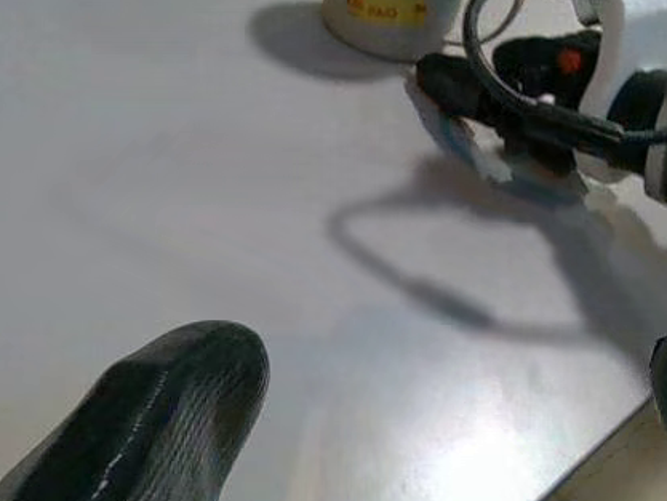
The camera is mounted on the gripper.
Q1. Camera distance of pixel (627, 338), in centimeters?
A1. 24.8 centimeters

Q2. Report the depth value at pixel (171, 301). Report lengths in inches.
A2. 8.8 inches

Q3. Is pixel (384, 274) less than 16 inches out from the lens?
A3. Yes

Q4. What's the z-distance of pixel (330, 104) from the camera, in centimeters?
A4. 31.4 centimeters

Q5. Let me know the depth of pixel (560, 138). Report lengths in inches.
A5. 10.0 inches

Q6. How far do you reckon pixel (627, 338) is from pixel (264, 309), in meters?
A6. 0.143 meters

